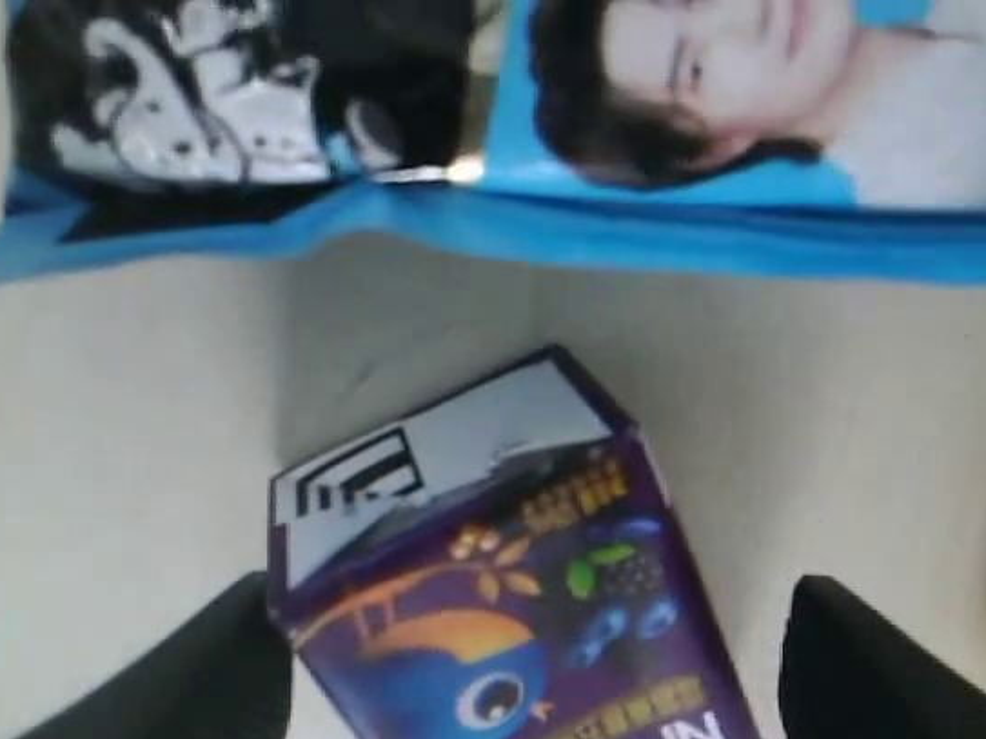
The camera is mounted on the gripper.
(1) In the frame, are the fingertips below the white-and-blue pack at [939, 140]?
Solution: Yes.
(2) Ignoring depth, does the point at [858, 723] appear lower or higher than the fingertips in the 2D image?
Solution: Lower.
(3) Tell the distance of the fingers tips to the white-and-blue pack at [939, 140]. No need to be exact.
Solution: Around 8 cm.
